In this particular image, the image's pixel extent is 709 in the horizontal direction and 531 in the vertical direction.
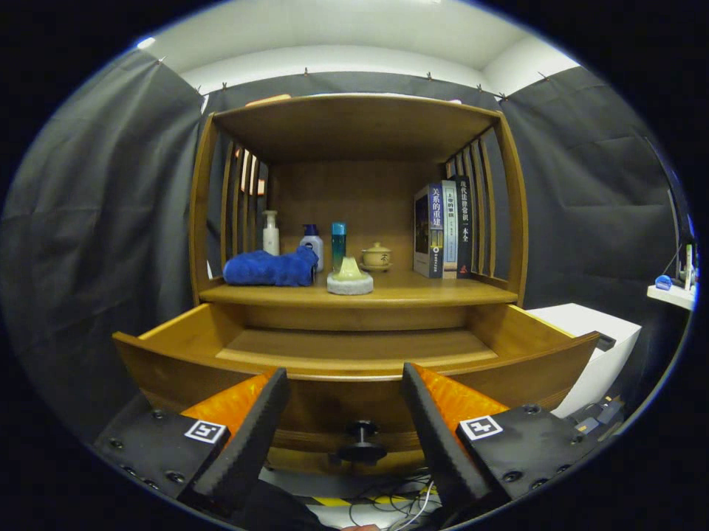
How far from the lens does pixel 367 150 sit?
59.3cm

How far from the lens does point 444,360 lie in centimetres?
36.0

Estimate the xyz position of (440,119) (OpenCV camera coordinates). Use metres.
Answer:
(0.178, -0.345, 0.383)

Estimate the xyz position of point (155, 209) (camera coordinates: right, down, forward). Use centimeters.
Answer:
(-92.0, -31.8, 81.1)

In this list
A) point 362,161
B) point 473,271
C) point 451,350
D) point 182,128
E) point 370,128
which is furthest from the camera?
point 182,128

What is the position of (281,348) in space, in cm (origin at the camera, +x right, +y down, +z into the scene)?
(-13.4, 17.4, 40.4)

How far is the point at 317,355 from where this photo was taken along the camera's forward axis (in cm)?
38.3

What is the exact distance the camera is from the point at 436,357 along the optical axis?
37.2cm

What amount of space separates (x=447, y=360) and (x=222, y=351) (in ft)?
1.318

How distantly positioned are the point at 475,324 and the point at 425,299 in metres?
0.196

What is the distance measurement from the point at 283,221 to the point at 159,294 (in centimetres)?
73.8

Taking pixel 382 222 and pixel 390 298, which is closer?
pixel 390 298

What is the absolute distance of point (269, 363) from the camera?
35.1 centimetres

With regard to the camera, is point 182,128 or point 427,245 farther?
point 182,128

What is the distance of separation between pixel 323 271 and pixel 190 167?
1126 millimetres

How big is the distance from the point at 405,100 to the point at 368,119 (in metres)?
0.103

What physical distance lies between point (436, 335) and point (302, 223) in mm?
519

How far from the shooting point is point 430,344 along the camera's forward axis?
42.2cm

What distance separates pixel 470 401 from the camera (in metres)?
0.091

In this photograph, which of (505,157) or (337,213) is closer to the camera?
(505,157)

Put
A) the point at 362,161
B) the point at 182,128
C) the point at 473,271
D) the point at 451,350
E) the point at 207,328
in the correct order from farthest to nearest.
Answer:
the point at 182,128 → the point at 362,161 → the point at 473,271 → the point at 451,350 → the point at 207,328

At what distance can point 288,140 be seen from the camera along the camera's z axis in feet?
1.649

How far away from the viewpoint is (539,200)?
1.083 meters
